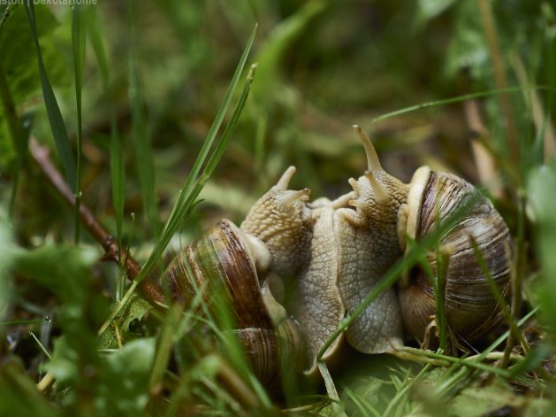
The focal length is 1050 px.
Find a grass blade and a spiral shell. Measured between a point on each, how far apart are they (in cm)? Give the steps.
Grass blade: pixel (201, 160), depth ≈ 24.2 cm
Spiral shell: pixel (459, 254), depth ≈ 25.9 cm
Offset across the image ≈ 6.5 cm
Depth offset = 25.9 - 24.2 = 1.7 cm
Total distance = sqrt(offset across the image^2 + depth offset^2) = sqrt(6.5^2 + 1.7^2) = 6.7 cm
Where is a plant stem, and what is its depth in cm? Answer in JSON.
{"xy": [95, 224], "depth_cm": 27.3}
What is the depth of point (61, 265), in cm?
20.8
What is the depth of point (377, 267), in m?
0.281
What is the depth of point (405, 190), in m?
0.274
